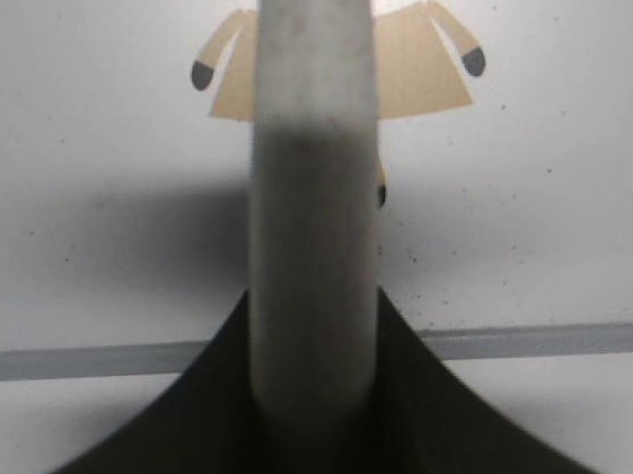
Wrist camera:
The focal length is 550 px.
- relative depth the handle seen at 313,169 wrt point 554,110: -0.051 meters
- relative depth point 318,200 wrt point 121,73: -0.052 meters
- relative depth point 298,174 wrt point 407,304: -0.063 meters
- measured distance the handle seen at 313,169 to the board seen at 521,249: 0.078 meters
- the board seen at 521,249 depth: 0.136 meters
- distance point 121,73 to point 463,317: 0.102 meters
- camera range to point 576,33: 0.124 meters
